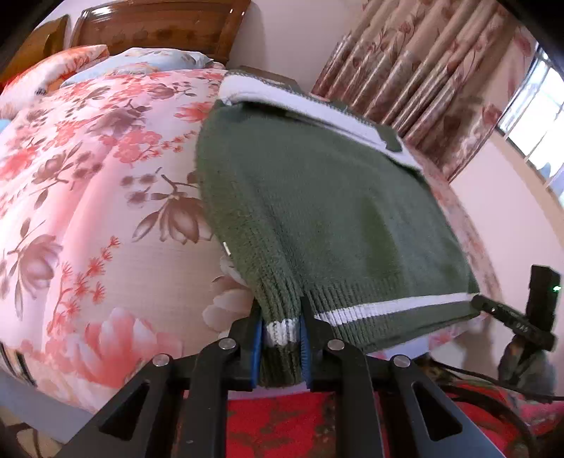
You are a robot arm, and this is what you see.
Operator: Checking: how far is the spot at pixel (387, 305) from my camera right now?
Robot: 152 millimeters.
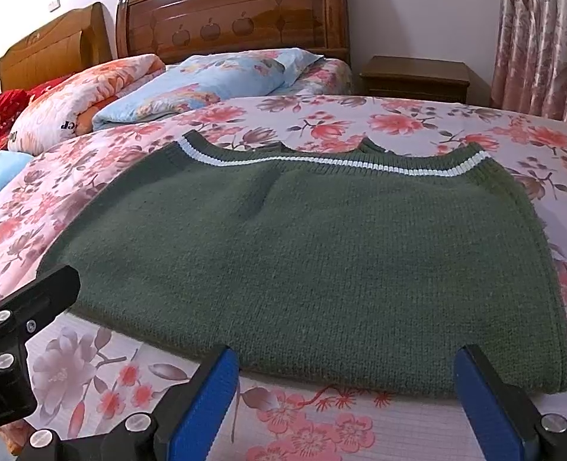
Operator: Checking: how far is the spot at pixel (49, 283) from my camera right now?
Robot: 126 millimeters.
